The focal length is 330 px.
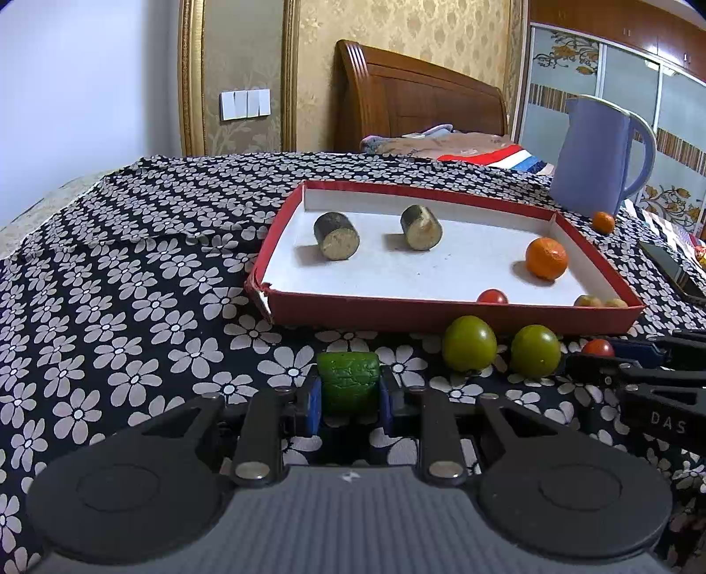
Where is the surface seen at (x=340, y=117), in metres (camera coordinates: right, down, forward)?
(-0.039, -0.704, 1.192)

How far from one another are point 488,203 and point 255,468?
0.37 m

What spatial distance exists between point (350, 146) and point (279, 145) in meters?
0.30

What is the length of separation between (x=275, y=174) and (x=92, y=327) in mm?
380

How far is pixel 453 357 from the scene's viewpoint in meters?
0.18

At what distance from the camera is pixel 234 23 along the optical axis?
2.276 ft

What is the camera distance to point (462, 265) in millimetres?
292

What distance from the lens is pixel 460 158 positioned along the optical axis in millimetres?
1143

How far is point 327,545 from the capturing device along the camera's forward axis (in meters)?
0.04

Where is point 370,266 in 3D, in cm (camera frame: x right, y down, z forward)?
(1.8, -2.3, 28.0)

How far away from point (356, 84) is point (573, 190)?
36.38 inches

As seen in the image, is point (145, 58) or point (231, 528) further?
point (145, 58)

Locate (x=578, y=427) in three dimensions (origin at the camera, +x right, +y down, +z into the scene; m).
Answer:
(0.135, 0.079, 0.148)

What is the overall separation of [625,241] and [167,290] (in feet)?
2.16

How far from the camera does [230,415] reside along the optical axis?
0.300 ft

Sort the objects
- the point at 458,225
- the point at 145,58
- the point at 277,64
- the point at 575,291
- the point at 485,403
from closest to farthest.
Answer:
the point at 485,403 → the point at 575,291 → the point at 458,225 → the point at 145,58 → the point at 277,64

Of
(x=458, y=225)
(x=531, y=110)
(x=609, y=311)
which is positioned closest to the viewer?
(x=609, y=311)

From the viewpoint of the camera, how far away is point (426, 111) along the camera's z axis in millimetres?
1436

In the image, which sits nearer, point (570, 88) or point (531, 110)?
point (570, 88)

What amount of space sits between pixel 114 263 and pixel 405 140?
3.936 ft

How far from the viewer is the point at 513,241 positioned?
0.34 metres

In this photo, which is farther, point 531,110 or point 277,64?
point 531,110

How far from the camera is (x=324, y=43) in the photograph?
0.99 meters
